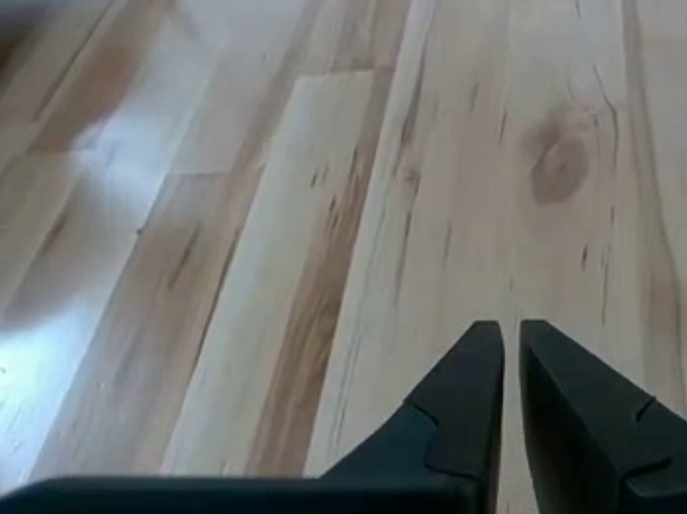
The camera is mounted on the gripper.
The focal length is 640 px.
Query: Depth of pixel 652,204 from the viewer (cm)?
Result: 17.6
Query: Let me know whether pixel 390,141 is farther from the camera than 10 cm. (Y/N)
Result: Y
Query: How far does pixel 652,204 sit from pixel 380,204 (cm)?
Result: 8.8
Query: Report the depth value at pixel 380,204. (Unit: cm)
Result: 21.5
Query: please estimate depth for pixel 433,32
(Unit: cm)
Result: 25.7
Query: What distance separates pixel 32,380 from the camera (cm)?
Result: 22.9
